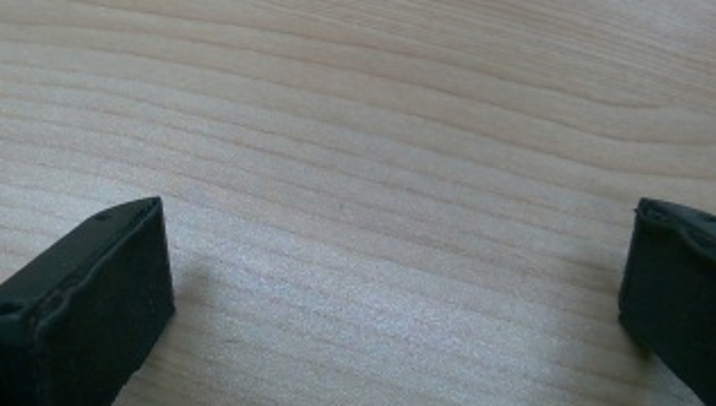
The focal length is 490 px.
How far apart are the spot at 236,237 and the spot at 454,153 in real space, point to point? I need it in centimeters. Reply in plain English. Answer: From the spot at 236,237 to the spot at 454,153 it is 5.2cm.
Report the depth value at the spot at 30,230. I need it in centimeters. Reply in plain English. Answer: The image puts the spot at 30,230 at a depth of 10.5cm.
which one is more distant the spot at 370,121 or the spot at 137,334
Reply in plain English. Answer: Of the spot at 370,121 and the spot at 137,334, the one sitting further away is the spot at 370,121.
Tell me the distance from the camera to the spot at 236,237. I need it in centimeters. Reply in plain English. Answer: The spot at 236,237 lies at roughly 10.5cm from the camera.
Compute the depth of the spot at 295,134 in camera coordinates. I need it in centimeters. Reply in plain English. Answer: Measured from the camera, the spot at 295,134 is 11.6cm away.
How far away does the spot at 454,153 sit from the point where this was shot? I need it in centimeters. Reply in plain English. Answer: The distance between the lens and the spot at 454,153 is 11.4cm.
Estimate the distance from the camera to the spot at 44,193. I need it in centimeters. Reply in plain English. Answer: The camera sees the spot at 44,193 at a depth of 10.9cm.
